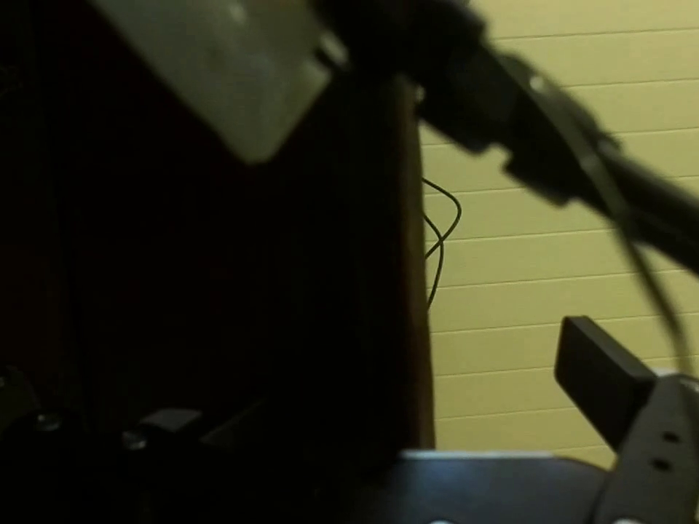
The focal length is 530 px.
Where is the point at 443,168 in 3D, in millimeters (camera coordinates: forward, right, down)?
(904, 156, -156)

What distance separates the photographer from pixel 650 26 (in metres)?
0.910

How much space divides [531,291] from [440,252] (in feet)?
0.598

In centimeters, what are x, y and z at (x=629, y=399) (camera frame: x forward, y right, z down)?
(13.0, 6.6, 3.3)

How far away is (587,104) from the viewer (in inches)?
36.12

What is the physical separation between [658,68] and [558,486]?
102.5 centimetres

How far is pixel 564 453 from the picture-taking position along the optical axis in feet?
3.361

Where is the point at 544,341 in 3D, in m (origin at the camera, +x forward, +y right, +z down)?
(0.979, 0.347, 0.143)

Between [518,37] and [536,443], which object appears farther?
[536,443]

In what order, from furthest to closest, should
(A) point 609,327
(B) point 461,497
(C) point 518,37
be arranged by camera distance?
1. (A) point 609,327
2. (C) point 518,37
3. (B) point 461,497

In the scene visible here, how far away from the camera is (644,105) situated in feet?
3.054

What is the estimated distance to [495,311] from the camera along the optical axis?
0.959m

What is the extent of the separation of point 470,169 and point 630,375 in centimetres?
81.3

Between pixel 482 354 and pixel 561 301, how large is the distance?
16.6cm

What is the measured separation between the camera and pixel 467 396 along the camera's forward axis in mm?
981

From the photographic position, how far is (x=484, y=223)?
93.0 cm

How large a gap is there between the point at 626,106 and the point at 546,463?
0.980 meters

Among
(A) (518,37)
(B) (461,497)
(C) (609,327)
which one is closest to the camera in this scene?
(B) (461,497)

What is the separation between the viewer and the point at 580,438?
3.356ft

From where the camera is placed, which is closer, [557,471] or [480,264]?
[557,471]

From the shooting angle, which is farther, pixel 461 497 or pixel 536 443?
pixel 536 443

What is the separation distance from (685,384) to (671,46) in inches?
39.36

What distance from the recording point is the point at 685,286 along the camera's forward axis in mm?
991
